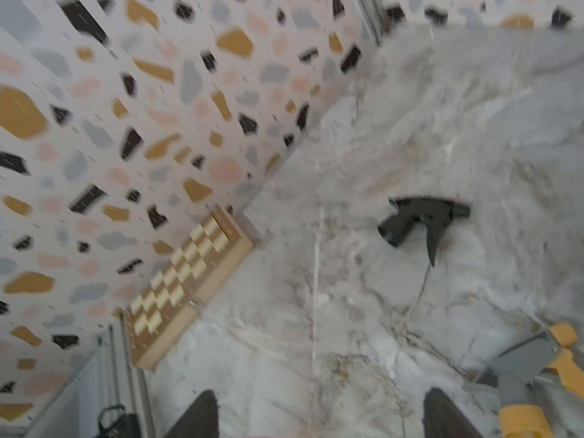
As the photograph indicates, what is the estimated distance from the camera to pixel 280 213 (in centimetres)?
51.5

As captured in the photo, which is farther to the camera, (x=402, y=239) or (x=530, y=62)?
(x=530, y=62)

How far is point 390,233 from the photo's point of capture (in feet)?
1.138

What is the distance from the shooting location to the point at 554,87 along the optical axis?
337mm

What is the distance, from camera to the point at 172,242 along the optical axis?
0.645 meters

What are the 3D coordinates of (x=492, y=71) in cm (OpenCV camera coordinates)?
(26.4, -18.1, 40.0)

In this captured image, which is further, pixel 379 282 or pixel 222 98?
pixel 222 98

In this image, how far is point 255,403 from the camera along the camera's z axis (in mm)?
372

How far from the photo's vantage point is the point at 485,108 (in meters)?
0.379

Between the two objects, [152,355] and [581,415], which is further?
[152,355]

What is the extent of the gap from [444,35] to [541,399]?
48.5 centimetres

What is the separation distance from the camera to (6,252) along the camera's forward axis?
531 mm

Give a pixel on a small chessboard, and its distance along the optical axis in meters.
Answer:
[187, 286], 0.514 meters

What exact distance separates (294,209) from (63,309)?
44.6cm

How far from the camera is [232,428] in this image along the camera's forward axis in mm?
374

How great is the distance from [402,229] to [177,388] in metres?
0.369

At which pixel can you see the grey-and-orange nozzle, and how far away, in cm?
(525, 360), 22.7 cm

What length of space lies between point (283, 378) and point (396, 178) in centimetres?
26.5

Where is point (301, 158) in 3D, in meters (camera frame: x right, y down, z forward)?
(0.018, -0.097, 0.558)

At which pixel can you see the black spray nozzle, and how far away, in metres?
(424, 216), 0.339 metres
